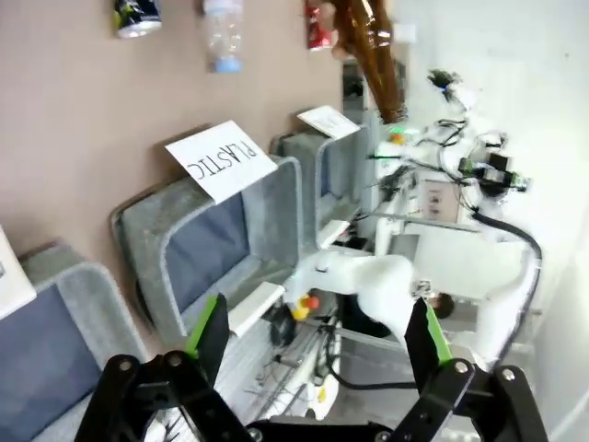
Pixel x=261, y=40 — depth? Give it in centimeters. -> 53
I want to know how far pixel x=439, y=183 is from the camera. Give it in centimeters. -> 263
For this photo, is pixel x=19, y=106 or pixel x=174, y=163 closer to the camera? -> pixel x=19, y=106
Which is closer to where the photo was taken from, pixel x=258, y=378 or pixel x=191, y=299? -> pixel x=191, y=299
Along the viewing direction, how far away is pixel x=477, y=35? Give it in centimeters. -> 238
